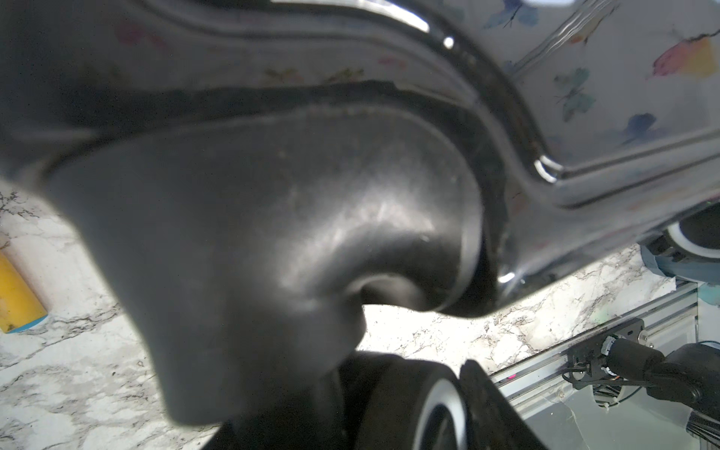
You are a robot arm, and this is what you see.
The surface at (465, 374) is at a depth of 7.6 centimetres.
The camera sees the surface at (374, 348) at a depth of 34.3 centimetres.
The direct distance between the surface at (135, 341) and the surface at (77, 259) works out to 9.2 centimetres.
Comparing the surface at (135, 341) with the surface at (417, 325), the object at greater depth is the surface at (417, 325).
The Euclidean distance from the surface at (374, 348) to the surface at (531, 309) measures 28.6 centimetres.
The picture puts the surface at (531, 309) at a depth of 42.8 centimetres.
The camera sees the surface at (65, 282) at a depth of 24.0 centimetres.
The z-distance from the camera to the surface at (77, 259) is 24.2 centimetres.
